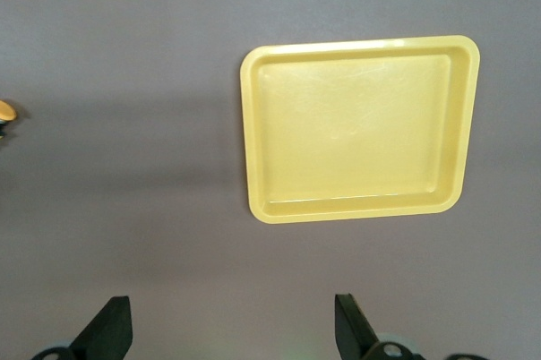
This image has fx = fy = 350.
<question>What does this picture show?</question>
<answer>It shows an empty yellow tray on a grey surface, seen from above with the black fingers of a gripper at the bottom.</answer>
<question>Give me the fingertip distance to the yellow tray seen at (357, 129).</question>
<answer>The Euclidean distance from the gripper fingertips to the yellow tray seen at (357, 129) is 0.423m.</answer>
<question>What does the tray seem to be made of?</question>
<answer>Smooth, glossy plastic</answer>
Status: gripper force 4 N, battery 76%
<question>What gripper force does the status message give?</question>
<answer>The gripper force is 4 N.</answer>
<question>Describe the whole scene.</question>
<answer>A shallow yellow tray with rounded corners lies empty on a plain grey surface. Two dark gripper fingers reach in from the bottom edge. A small orange and black object is partly visible at the left edge.</answer>
